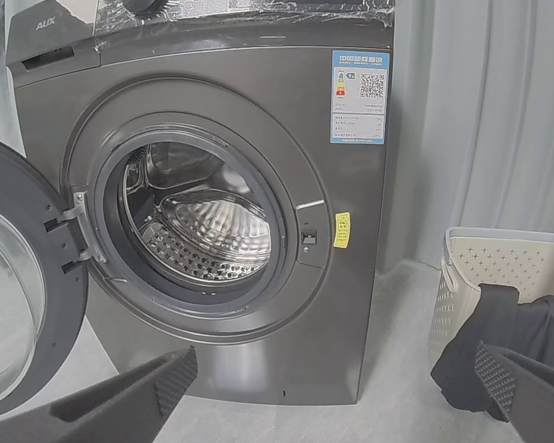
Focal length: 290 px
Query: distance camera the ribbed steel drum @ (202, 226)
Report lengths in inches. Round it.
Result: 30 in
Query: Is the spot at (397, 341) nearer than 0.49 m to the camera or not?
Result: nope
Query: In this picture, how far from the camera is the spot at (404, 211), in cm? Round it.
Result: 95 cm
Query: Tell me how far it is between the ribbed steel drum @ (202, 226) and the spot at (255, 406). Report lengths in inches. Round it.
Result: 18 in
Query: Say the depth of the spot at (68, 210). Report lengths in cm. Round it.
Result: 44 cm
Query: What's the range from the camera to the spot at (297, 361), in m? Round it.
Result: 0.53 m
